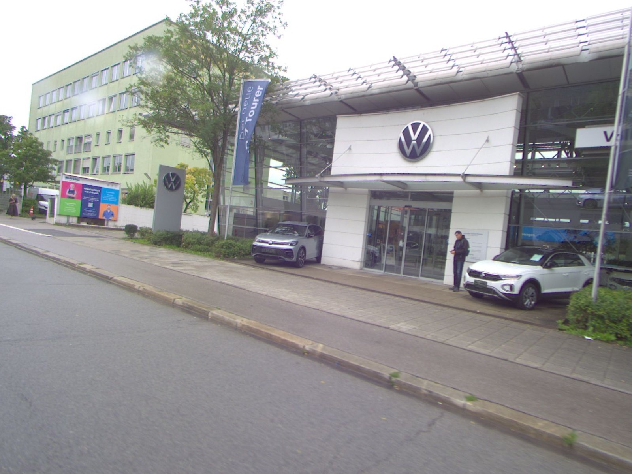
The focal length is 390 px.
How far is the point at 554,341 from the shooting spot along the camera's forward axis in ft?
22.1

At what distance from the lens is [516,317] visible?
8.47 meters

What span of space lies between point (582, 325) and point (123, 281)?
10.0m

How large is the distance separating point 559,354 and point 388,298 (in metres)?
4.37

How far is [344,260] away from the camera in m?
15.9

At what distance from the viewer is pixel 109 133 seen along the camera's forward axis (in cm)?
4502

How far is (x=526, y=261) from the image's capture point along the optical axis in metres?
10.0

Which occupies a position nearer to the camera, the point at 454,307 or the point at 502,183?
the point at 454,307

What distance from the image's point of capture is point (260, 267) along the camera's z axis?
14.0 m

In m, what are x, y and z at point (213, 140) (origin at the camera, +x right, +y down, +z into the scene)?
(-4.66, -4.21, 18.22)

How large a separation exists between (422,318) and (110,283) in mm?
7287

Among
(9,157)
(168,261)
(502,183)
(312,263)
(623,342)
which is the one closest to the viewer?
(623,342)

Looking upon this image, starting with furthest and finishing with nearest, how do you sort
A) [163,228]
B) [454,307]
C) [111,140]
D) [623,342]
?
[111,140] → [163,228] → [454,307] → [623,342]

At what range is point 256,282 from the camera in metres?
10.5

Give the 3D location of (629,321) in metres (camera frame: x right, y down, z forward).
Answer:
(6.07, 1.58, 7.18)

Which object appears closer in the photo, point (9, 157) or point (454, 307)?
point (454, 307)

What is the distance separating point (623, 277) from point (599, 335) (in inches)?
301

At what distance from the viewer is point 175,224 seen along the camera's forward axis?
20.3m

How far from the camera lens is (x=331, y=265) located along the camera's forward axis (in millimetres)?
16007

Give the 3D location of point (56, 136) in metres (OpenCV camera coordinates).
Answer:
(-35.25, -13.18, 55.48)

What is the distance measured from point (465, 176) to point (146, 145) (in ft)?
115

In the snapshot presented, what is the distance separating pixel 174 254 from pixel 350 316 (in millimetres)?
10314

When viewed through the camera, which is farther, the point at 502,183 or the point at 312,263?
the point at 312,263
